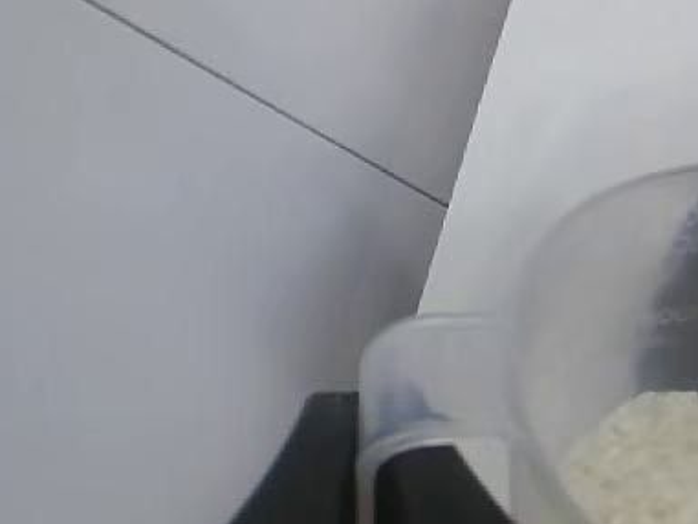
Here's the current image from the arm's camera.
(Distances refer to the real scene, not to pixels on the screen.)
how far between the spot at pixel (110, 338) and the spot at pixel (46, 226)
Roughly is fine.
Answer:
The distance is about 0.06 meters.
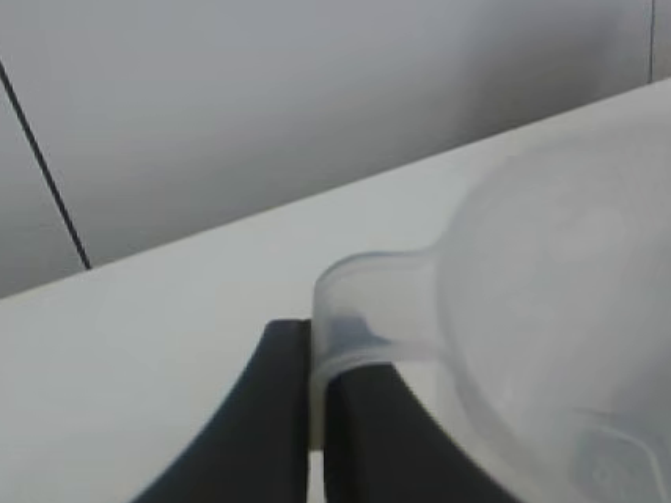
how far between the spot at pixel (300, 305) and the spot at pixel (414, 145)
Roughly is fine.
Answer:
The distance is about 0.20 meters.
